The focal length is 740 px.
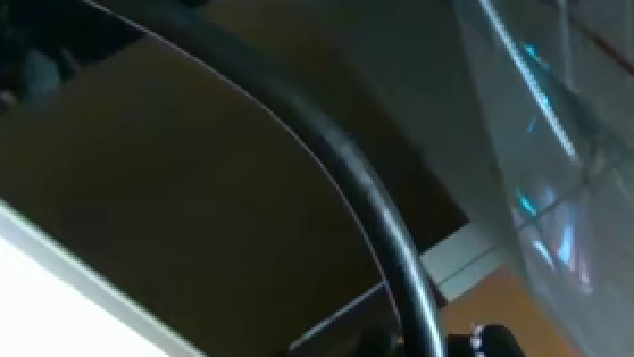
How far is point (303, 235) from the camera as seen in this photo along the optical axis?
109.4 centimetres

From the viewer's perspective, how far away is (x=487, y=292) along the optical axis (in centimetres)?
101.8

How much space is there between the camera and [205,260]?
1091 mm

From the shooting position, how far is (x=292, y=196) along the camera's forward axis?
1092mm

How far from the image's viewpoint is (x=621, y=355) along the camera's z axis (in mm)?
2479

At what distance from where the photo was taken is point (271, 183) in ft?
3.564

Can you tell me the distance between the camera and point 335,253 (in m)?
1.107

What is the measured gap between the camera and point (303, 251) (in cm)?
109.7

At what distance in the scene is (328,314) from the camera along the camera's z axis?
3.668 ft
